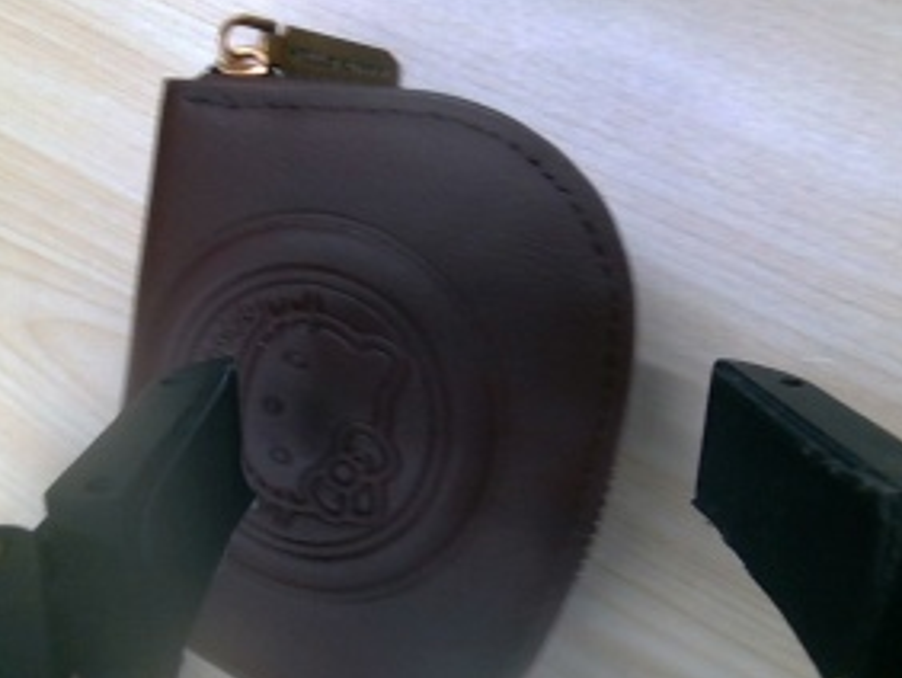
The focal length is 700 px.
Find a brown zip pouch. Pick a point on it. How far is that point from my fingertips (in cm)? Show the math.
Where the fingertips would meet: at (463, 398), depth ~ 11.2 cm
Brown zip pouch: at (382, 254), depth ~ 10.3 cm
Forward = object depth - fingertip depth = 10.3 - 11.2 = -0.9 cm
Right of the fingertips ~ -1.3 cm
Down from the fingertips ~ -2.2 cm
Straight-line distance = sqrt(forward**2 + right**2 + down**2) = sqrt((-0.9)**2 + (-1.3)**2 + (-2.2)**2) = 2.7 cm
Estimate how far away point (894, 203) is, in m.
0.112
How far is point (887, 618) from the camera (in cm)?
6.7
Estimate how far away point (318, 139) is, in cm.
10.3
